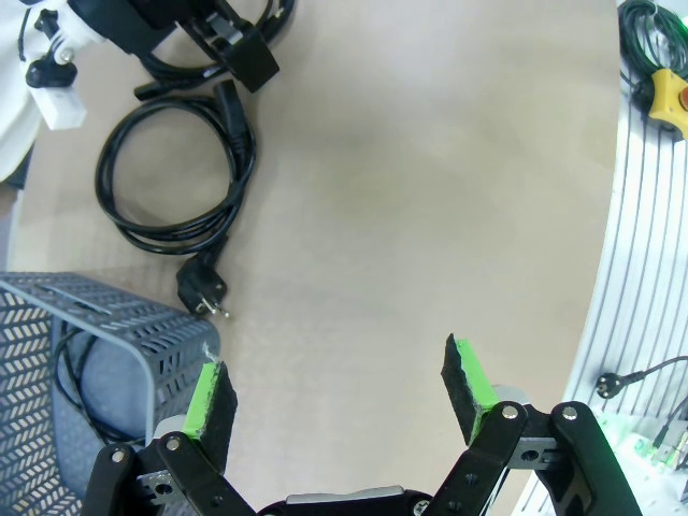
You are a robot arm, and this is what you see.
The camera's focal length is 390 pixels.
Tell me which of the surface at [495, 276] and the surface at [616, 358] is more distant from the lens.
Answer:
surface at [616, 358]
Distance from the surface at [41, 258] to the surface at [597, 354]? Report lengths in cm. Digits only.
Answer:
68.4
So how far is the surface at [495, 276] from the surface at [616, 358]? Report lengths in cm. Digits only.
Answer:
30.2
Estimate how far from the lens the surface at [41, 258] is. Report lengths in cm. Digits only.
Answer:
33.6
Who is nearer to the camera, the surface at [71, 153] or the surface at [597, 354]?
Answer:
surface at [71, 153]
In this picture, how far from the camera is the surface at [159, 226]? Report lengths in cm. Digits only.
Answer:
32.1
